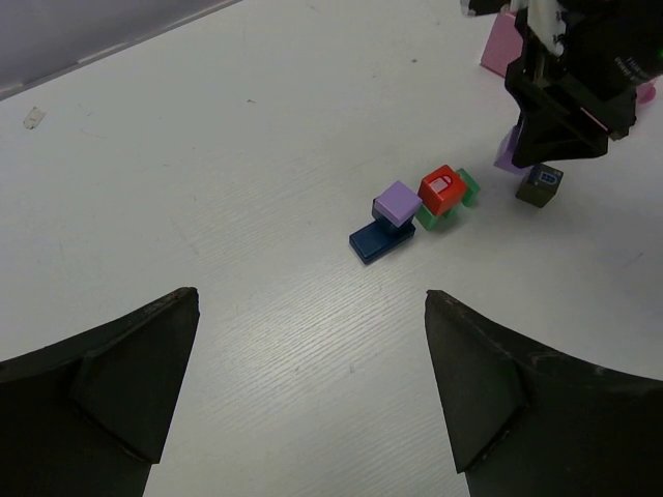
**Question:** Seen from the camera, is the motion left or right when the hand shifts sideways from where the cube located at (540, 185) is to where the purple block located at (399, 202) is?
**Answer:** Left

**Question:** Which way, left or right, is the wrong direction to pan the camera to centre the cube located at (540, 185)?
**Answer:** Left

